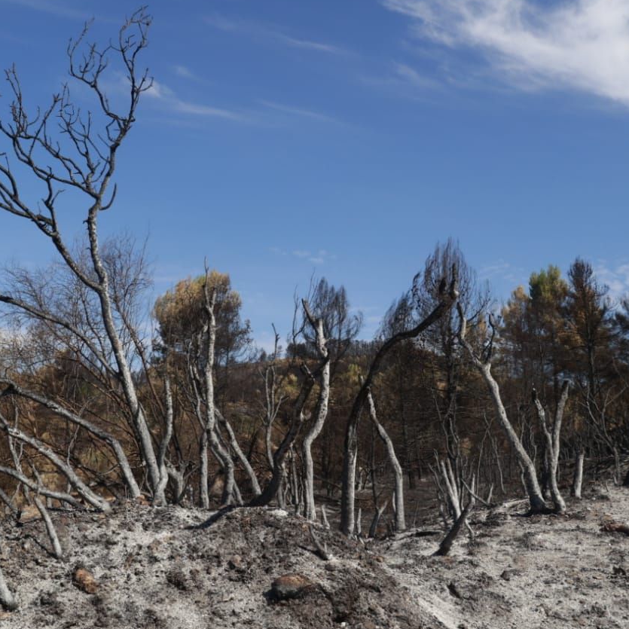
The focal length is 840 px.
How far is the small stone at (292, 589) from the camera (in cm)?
553.1
